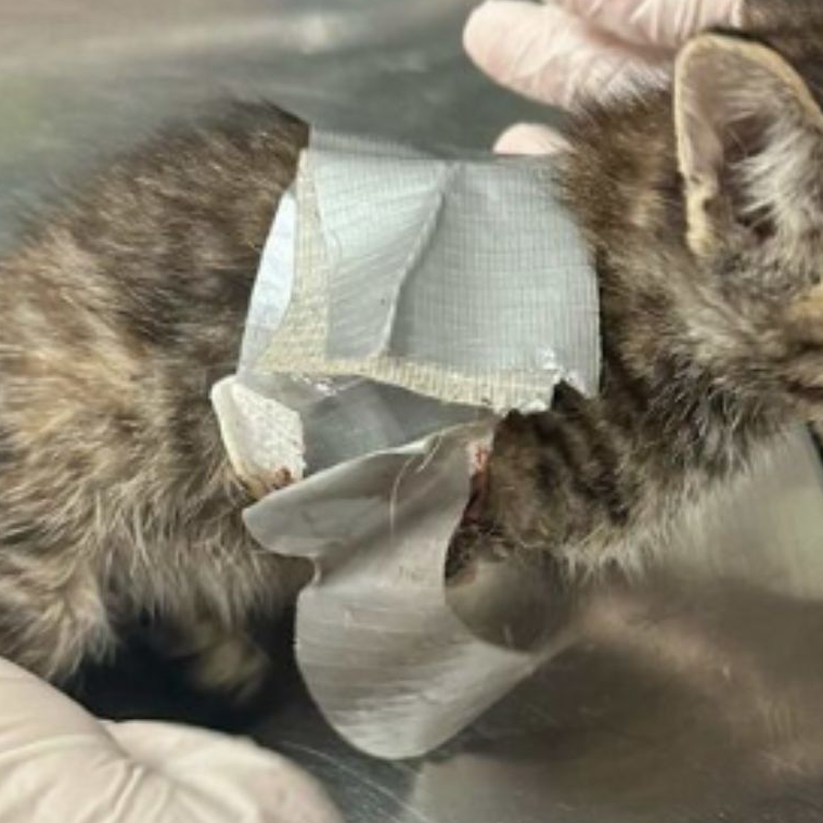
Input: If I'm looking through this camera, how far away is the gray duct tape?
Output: 37.8cm
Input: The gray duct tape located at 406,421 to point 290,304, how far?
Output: 2.6cm
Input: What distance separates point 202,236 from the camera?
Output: 40.7cm
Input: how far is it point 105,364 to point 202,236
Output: 2.7cm
